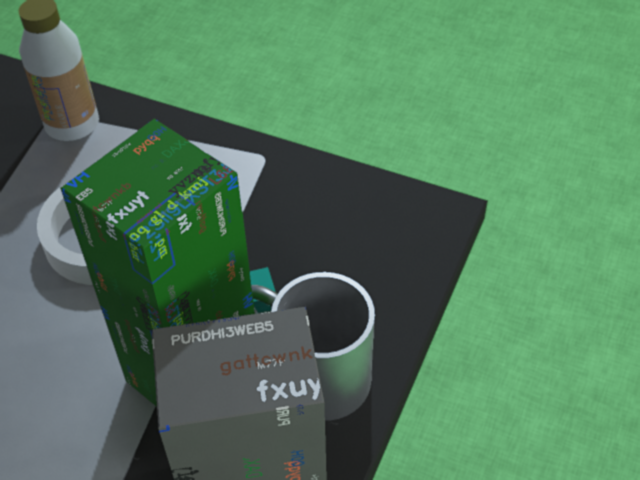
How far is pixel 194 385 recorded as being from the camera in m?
0.497

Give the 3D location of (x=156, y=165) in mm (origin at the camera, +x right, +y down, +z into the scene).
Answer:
(-91, -41, 533)

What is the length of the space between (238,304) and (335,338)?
11.2 cm

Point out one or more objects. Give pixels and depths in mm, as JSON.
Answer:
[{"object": "box", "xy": [241, 398], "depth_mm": 492}]

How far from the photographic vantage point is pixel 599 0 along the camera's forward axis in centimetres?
200.6

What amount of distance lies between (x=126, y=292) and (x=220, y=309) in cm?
6.4

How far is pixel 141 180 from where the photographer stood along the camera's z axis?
1.726 ft

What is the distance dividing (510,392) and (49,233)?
872 millimetres

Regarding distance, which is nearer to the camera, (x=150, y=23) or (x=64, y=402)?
(x=64, y=402)

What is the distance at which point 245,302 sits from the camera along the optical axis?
617 mm

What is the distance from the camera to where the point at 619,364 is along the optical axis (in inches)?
57.11

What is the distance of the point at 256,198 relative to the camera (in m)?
0.796

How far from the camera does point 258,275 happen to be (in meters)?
0.721

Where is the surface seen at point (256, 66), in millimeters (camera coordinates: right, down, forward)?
(-125, -343, 1893)

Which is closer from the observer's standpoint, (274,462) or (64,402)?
(274,462)

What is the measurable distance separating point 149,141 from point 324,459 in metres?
0.205

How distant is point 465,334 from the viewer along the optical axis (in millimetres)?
1489

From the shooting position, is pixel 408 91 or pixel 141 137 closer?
pixel 141 137
